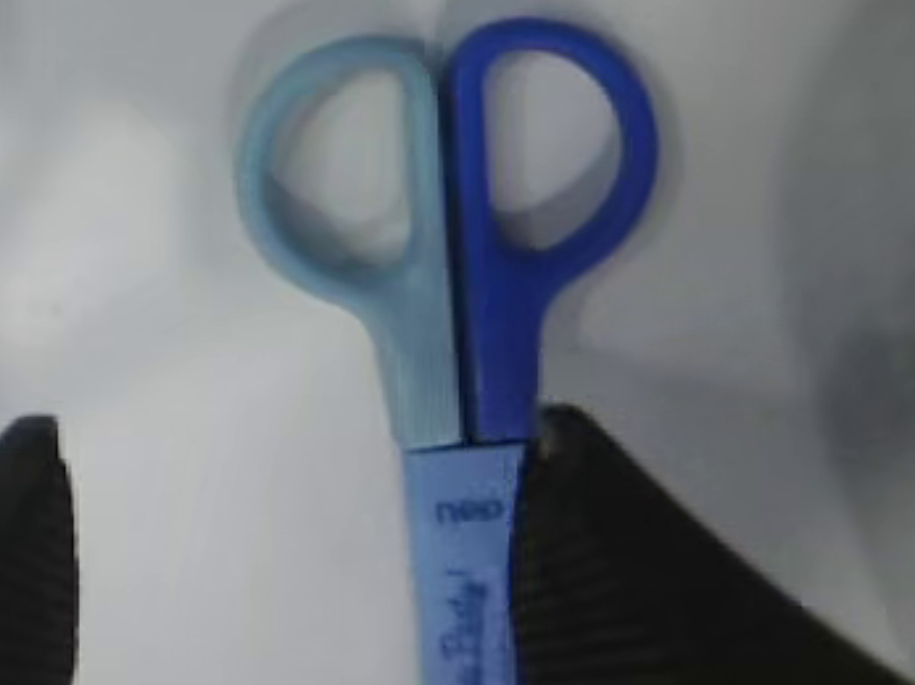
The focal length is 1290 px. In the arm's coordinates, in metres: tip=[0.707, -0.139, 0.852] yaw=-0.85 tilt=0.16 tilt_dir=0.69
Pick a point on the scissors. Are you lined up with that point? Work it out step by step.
Scissors: at (452, 256)
Spot straight below the gripper: (279, 280)
Offset right in the picture ~ 0.022 m
Offset up in the picture ~ 0.003 m
Picture right, in the arm's axes = (cos(yaw), sin(yaw)) = (cos(-0.85), sin(-0.85)) = (0.660, -0.751)
Picture up, in the arm's axes = (-sin(yaw), cos(yaw)) = (0.751, 0.660)
Move = offset right * picture right + offset up * picture up = 0.022 * (0.660, -0.751) + 0.003 * (0.751, 0.660) = (0.017, -0.015) m
Target = tip + move = (0.707, -0.139) + (0.017, -0.015) = (0.724, -0.154) m
Length of the move = sqrt(0.017**2 + (-0.015)**2) = 0.023 m
Lined up (within 0.02 m)? 0.023 >= 0.02, so no
